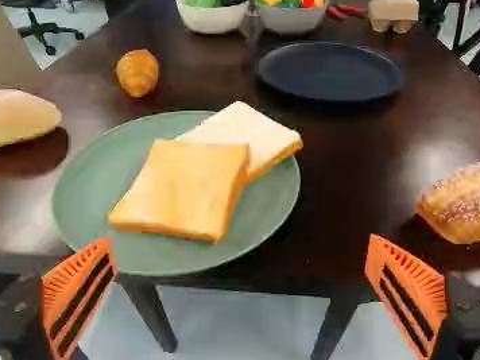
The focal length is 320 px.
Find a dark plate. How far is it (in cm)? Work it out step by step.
Location: (329, 72)
Endpoints: (258, 65), (403, 78)
Size in the image = √((403 - 258)² + (78 - 65)²) = 146 px
True size ≈ 24.1 cm
Depth = focal length · true size / size in the image = 320 · 24.1 / 146 = 52.8 cm
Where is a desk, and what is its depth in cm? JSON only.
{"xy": [363, 162], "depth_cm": 37.6}
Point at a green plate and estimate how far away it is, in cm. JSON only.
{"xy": [77, 197], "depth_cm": 31.2}
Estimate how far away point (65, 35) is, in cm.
288.9
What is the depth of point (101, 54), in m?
0.645
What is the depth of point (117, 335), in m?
0.887
